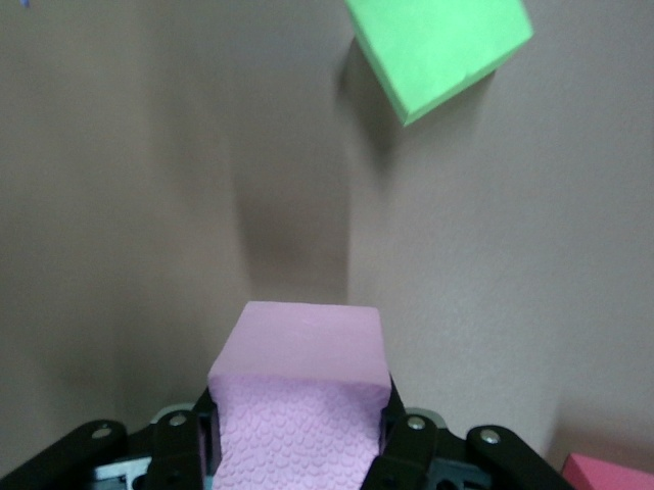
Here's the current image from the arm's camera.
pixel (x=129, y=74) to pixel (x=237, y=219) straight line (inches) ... 4.4
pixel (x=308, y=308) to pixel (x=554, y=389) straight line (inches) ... 7.1
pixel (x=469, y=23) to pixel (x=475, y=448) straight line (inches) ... 6.2
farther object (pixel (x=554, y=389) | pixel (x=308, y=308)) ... pixel (x=554, y=389)
